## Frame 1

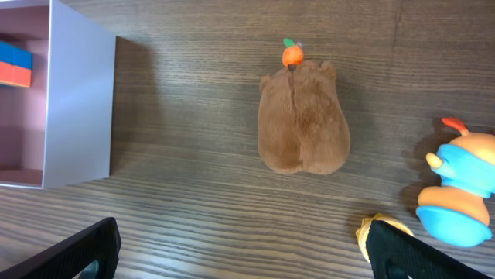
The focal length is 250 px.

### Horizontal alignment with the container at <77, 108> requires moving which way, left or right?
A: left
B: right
A: left

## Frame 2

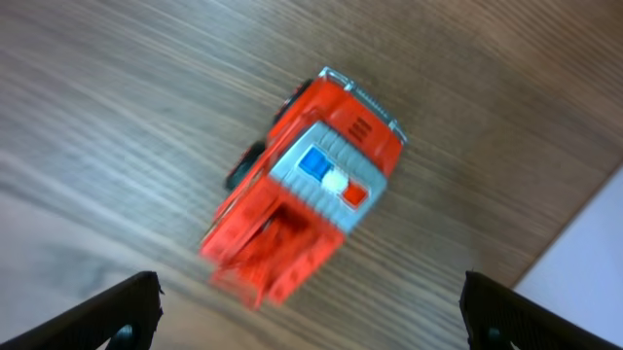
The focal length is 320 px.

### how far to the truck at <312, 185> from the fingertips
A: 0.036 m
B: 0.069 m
A: 0.036 m

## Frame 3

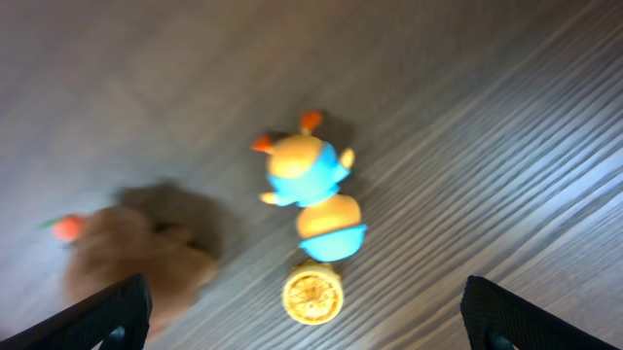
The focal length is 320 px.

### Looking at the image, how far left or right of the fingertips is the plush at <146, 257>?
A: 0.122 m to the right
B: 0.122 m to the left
B: 0.122 m to the left

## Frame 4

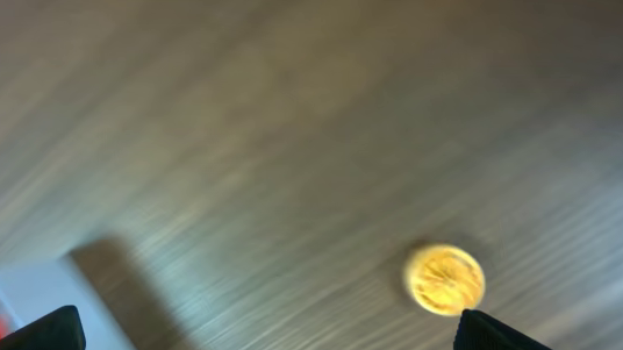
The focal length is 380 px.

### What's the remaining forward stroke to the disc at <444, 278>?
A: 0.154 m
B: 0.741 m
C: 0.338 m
A: 0.154 m

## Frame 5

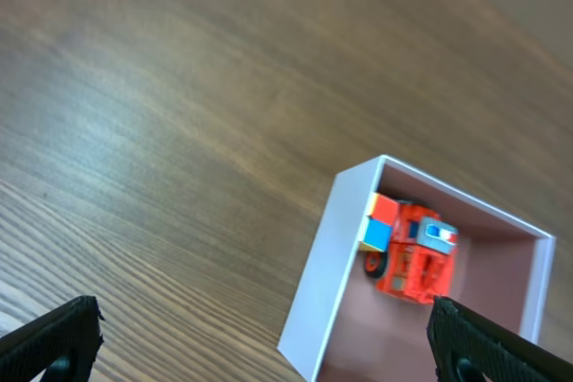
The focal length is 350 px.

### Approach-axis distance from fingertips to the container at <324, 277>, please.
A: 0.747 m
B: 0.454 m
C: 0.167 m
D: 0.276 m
C: 0.167 m

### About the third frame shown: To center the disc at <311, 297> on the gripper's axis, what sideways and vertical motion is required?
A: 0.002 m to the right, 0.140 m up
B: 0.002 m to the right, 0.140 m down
B: 0.002 m to the right, 0.140 m down

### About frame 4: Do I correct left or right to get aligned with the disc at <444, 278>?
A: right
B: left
A: right

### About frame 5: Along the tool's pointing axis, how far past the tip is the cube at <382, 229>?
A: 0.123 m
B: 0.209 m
B: 0.209 m

